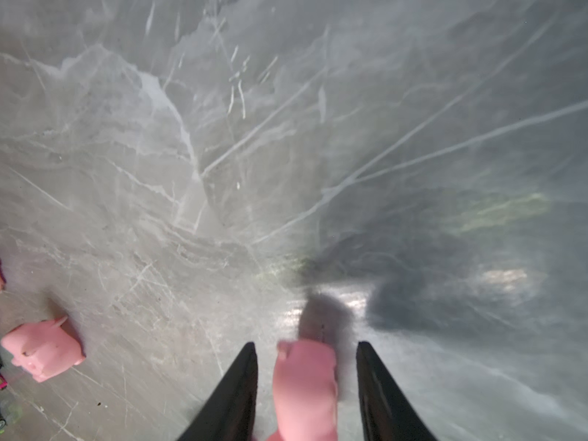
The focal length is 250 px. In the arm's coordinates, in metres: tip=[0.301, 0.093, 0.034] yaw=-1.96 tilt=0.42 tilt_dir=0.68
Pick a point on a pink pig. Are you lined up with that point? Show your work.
Pink pig: at (42, 346)
Going straight down, the gripper lands at: (321, 317)
Error right in the picture: about -0.202 m
Error up in the picture: about -0.061 m
Picture right, in the arm's axes = (cos(yaw), sin(yaw)) = (cos(-1.96), sin(-1.96)) = (-0.379, -0.925)
Picture up, in the arm's axes = (-sin(yaw), cos(yaw)) = (0.925, -0.379)
Move = error right * picture right + error up * picture up = -0.202 * (-0.379, -0.925) + (-0.061) * (0.925, -0.379) = (0.020, 0.210) m
New position = tip + move = (0.301, 0.093) + (0.020, 0.210) = (0.321, 0.303) m
Length of the move = sqrt(0.020^2 + 0.210^2) = 0.211 m
Lined up (within 0.02 m)? 0.211 >= 0.02, so no
